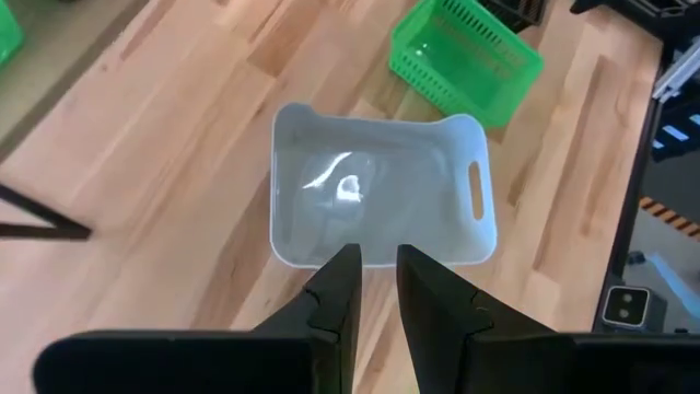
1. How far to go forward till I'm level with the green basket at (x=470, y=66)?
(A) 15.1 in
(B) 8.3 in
A
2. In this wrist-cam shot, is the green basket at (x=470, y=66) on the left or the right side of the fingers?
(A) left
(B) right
B
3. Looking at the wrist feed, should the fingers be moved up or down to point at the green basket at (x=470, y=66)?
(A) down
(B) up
B
